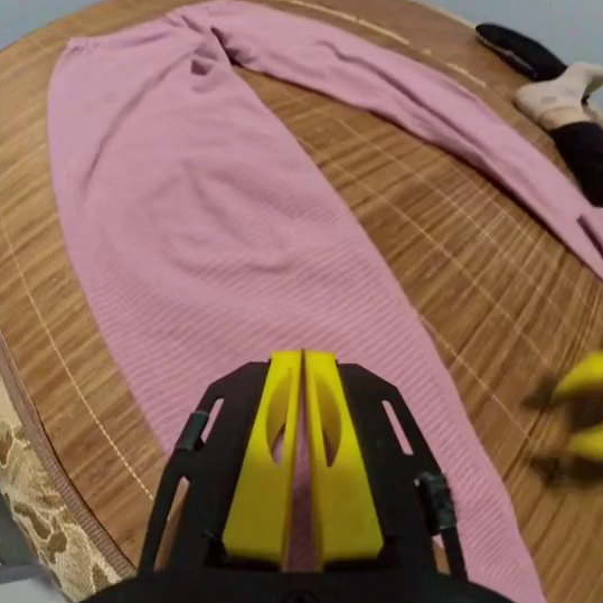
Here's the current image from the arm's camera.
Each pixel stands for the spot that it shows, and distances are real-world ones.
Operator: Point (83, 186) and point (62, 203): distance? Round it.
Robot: about 1in
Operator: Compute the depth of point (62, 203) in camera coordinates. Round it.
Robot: about 10in
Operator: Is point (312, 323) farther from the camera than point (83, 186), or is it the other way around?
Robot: point (83, 186)
